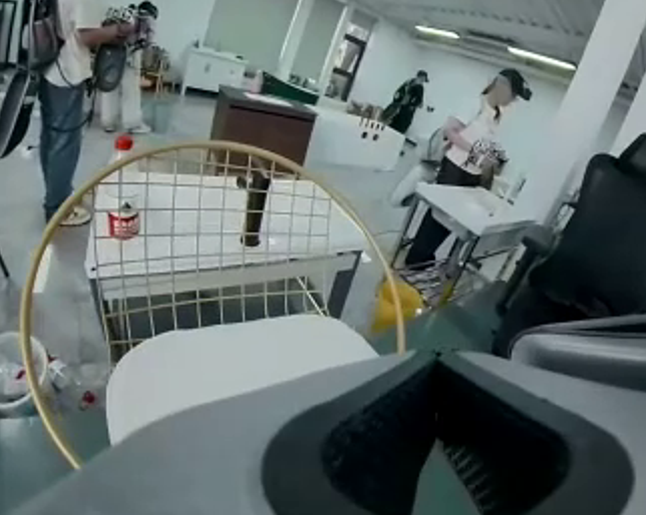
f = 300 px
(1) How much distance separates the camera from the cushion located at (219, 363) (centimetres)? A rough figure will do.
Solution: About 48 centimetres
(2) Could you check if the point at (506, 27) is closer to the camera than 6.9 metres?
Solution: Yes
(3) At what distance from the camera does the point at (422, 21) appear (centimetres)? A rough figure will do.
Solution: About 405 centimetres
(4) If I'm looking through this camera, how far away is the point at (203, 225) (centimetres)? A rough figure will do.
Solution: About 76 centimetres
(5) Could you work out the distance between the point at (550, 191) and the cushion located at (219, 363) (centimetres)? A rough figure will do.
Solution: About 180 centimetres
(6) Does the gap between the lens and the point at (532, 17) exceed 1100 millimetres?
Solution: Yes
